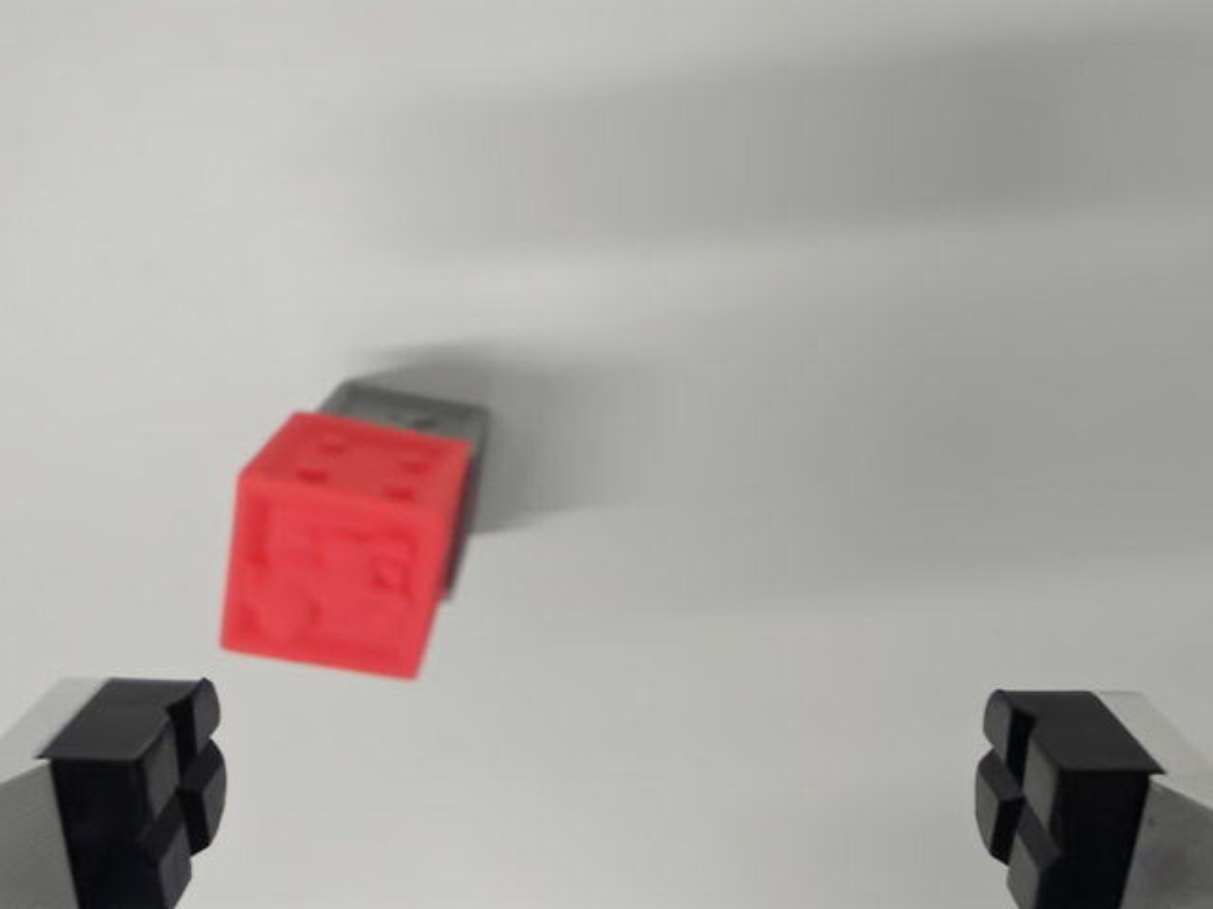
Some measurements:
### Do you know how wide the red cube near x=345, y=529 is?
2.2 in

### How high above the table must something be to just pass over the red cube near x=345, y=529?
4.2 in

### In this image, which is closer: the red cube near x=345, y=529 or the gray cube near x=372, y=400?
The red cube

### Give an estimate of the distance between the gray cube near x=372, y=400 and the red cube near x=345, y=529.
3.8 in

